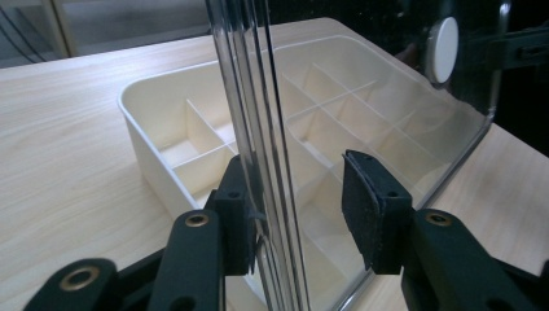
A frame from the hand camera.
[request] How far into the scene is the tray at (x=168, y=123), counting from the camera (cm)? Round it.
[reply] 25 centimeters
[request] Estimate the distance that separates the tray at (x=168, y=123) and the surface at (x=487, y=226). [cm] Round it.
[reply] 35 centimeters
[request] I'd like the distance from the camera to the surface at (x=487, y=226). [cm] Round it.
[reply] 31 centimeters
